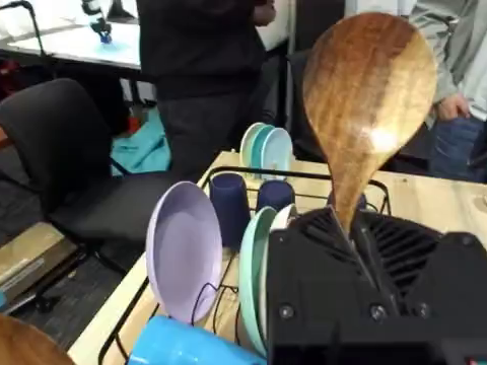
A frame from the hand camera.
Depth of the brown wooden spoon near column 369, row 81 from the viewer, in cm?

It's roughly 19.5 centimeters from the lens.

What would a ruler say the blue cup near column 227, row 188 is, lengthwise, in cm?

That's around 12.5 centimeters.

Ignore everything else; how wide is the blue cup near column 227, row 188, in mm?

Best guess: 51 millimeters.

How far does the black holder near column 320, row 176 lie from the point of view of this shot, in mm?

The depth is 638 millimeters.

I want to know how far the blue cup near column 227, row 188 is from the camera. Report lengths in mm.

That's 550 millimeters.

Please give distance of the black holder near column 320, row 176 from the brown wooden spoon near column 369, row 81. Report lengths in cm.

Approximately 44.7 centimeters.

